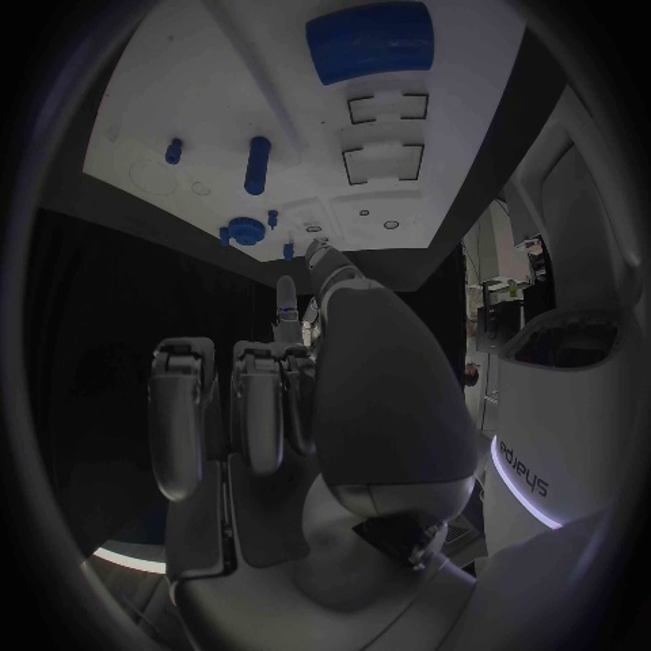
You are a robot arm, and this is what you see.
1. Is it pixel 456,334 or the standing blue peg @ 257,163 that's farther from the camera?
pixel 456,334
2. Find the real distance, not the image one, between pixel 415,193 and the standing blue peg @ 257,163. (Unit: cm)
17.9
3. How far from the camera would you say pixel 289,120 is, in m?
0.111
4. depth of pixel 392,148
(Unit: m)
0.115
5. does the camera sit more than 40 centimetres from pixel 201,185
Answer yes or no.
no
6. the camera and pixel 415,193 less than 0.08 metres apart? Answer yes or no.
no
